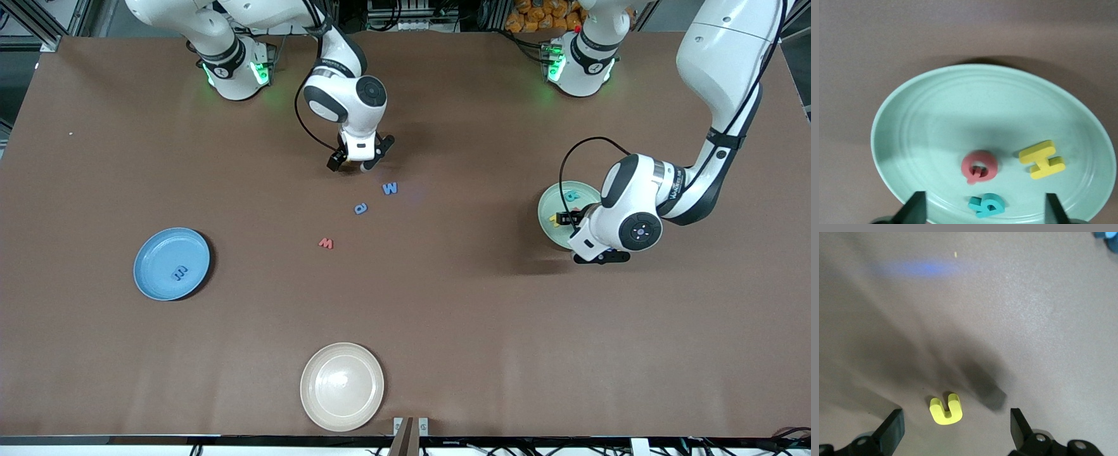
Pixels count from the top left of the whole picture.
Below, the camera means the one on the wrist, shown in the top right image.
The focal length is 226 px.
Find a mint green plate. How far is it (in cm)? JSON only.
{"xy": [917, 125], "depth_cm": 19.4}
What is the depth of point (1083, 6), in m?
0.134
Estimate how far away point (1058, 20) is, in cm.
14.0
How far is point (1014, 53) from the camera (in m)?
0.154
